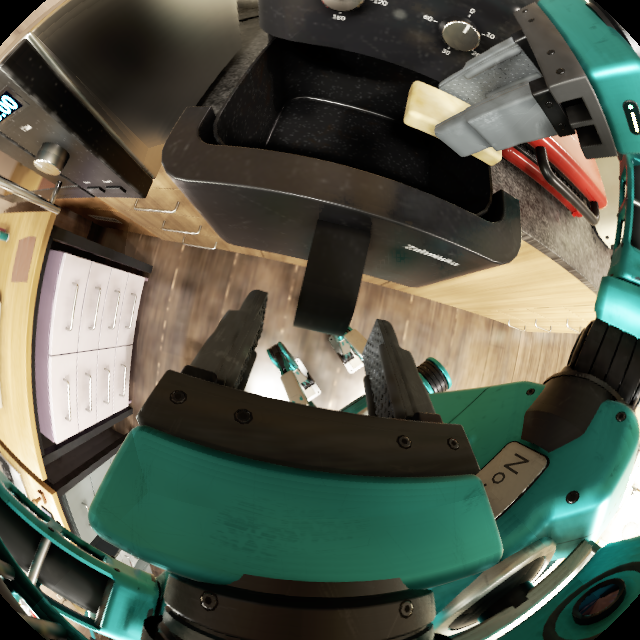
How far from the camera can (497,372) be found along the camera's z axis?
1.323 metres

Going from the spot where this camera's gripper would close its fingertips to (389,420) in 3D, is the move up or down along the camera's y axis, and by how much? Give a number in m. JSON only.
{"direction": "down", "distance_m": 0.026}

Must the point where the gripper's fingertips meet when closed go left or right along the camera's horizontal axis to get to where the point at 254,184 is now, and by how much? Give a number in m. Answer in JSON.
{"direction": "left", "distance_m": 0.036}

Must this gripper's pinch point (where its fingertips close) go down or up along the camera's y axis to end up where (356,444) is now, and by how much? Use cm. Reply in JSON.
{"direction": "down", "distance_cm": 2.8}

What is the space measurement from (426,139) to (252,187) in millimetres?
307

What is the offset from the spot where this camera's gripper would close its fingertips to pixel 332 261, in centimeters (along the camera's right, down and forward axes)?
(0.9, -4.0, 0.3)

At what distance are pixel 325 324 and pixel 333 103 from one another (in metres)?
0.327

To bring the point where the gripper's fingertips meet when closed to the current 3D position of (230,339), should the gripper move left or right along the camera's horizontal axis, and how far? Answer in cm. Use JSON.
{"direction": "left", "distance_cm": 3.4}

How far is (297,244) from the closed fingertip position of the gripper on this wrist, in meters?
0.097

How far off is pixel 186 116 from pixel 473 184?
24.1 centimetres

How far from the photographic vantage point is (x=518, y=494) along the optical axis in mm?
94

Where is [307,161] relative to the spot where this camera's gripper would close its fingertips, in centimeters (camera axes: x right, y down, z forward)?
(-0.6, -9.6, -2.5)

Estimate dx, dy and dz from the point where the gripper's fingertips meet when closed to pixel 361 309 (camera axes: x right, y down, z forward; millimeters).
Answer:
(205, -54, 1079)

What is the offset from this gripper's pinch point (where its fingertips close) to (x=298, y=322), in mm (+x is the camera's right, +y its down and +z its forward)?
(-13, -1, 16)

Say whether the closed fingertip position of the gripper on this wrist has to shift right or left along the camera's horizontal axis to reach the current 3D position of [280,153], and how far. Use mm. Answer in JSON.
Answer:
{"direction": "left", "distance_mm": 22}

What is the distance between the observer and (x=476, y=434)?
171mm

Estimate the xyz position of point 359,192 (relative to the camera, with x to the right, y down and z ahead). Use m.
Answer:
(0.023, -0.073, 0.132)

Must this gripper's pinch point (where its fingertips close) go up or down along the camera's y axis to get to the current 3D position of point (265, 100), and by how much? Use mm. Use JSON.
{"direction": "up", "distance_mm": 243}

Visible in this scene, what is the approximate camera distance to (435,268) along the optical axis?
192mm

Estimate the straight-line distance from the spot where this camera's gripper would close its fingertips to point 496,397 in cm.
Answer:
18.6
